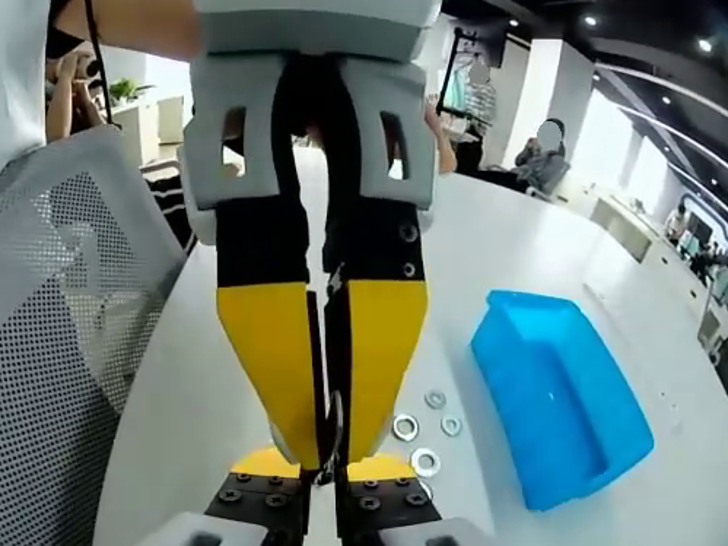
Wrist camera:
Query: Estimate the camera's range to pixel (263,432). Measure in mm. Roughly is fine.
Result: The photo places pixel (263,432) at a depth of 150 mm.
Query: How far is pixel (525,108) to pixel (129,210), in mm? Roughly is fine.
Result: Measured in 3D, the distance from pixel (525,108) to pixel (129,210) is 4592 mm.
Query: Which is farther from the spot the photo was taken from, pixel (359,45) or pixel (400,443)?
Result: Between pixel (359,45) and pixel (400,443), the greater distance from the camera belongs to pixel (400,443).
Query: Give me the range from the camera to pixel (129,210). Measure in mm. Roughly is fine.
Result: The range from the camera to pixel (129,210) is 205 mm.
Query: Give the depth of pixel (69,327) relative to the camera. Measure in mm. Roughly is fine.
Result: The photo places pixel (69,327) at a depth of 131 mm.
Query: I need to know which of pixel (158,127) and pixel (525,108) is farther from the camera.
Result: Of pixel (158,127) and pixel (525,108), the more remote from the camera is pixel (525,108).
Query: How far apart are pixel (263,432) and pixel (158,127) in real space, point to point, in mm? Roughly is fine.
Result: The distance from pixel (263,432) to pixel (158,127) is 4125 mm.
